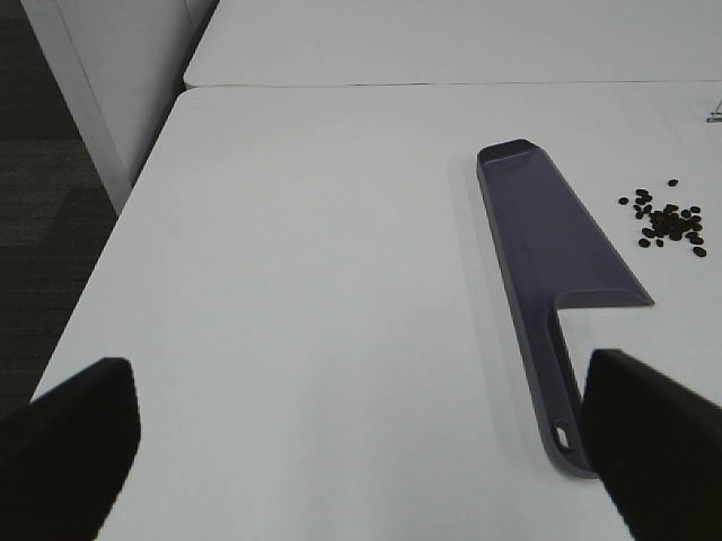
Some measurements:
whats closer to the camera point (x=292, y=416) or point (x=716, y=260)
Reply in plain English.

Of point (x=292, y=416) and point (x=716, y=260), nearest the camera position is point (x=292, y=416).

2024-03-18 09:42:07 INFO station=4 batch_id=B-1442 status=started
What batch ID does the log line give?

B-1442

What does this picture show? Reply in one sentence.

A dark dustpan-like tool lies on a white surface beside a small scatter of dark brown beans, with two black gripper fingers at the lower corners.

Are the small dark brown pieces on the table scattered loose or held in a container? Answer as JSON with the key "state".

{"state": "scattered loose"}

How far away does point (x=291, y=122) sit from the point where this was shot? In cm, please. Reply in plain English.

The distance between the lens and point (x=291, y=122) is 60.4 cm.

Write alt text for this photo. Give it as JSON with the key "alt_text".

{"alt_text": "Wrist-camera view of a white tabletop with a dark dustpan and scattered dark beans on the right"}

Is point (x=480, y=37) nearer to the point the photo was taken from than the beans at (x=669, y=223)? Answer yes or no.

No.

